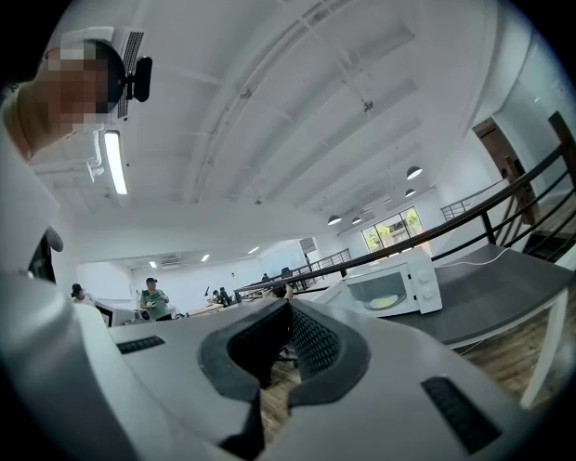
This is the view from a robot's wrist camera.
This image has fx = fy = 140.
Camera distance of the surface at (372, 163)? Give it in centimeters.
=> Roughly 433 cm.
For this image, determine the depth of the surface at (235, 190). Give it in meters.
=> Roughly 4.02 m.
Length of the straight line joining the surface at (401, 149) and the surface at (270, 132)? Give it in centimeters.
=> Roughly 459 cm.
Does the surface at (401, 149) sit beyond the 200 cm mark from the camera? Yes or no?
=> Yes.
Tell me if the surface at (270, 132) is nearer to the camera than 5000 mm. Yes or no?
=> Yes.
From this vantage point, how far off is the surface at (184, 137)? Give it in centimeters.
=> Roughly 190 cm.
